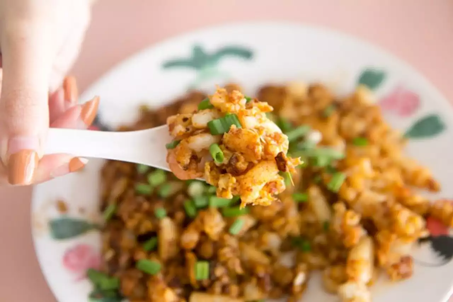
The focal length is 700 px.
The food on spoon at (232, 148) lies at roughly 0.266 metres from the camera.
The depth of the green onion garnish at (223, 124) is 0.269 metres.
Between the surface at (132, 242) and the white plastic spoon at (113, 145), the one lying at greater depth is the surface at (132, 242).
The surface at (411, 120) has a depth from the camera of 0.362 metres.
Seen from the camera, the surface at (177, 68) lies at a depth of 0.384 metres.
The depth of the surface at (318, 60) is 0.381 metres.
